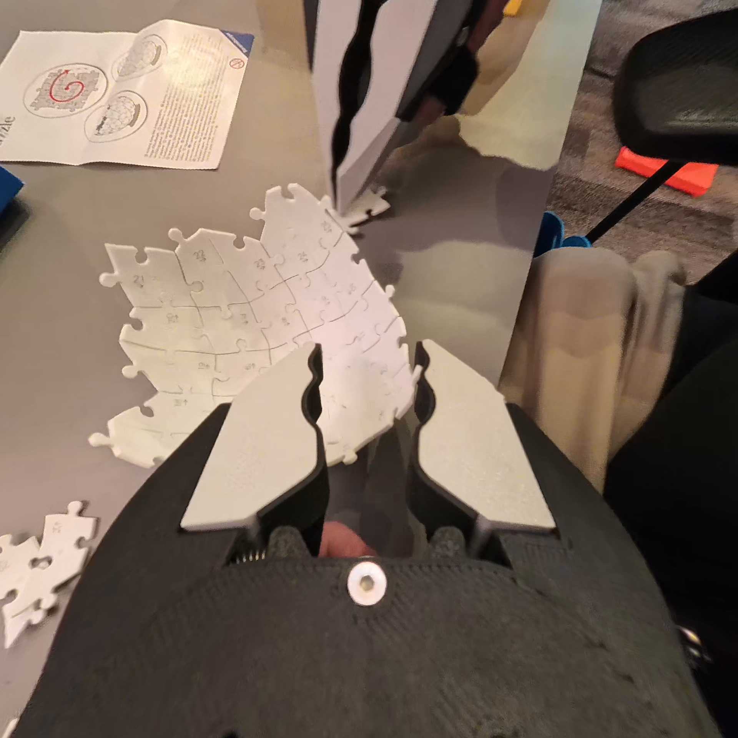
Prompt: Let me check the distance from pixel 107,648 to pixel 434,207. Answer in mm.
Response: About 233 millimeters.

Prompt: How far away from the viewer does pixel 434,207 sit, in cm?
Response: Roughly 20.5 centimeters.

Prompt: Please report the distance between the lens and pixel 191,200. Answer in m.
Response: The camera is 0.213 meters from pixel 191,200.

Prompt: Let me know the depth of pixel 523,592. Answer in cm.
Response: The camera is 4.8 centimeters from pixel 523,592.

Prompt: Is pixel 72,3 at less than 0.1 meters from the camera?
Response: No.

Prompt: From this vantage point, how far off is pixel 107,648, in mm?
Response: I'd estimate 45 millimeters.

